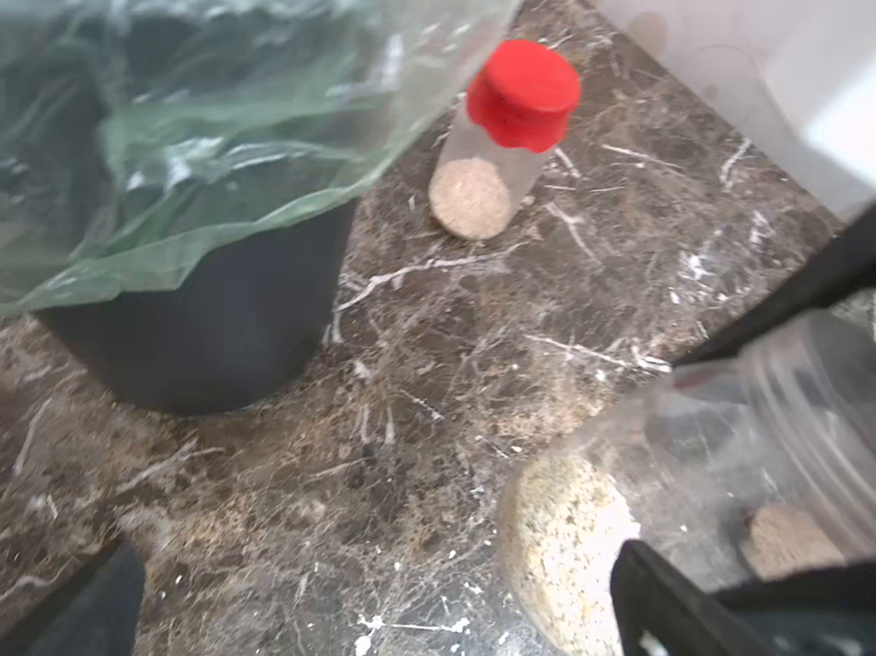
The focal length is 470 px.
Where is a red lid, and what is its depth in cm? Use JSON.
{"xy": [525, 88], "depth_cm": 29.0}
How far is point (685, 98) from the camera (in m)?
0.550
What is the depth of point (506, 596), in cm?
27.8
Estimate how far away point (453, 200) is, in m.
0.366
